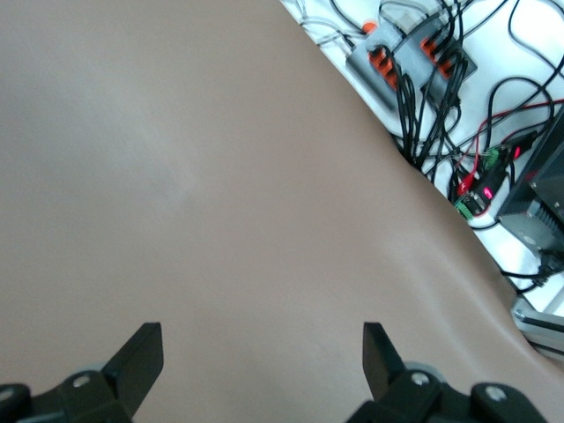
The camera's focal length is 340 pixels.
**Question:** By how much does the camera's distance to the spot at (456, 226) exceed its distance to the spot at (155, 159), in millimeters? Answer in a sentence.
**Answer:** The front-to-back separation from the spot at (155, 159) back to the spot at (456, 226) is 65 millimeters.

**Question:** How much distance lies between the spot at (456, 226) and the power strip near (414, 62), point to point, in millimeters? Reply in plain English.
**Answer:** Straight-line distance, the spot at (456, 226) to the power strip near (414, 62): 231 millimeters.

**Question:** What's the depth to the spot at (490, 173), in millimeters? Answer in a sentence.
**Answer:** From where the picture was taken, the spot at (490, 173) is about 467 millimeters away.

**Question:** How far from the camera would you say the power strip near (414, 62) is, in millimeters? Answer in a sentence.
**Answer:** The z-distance from the camera to the power strip near (414, 62) is 464 millimeters.

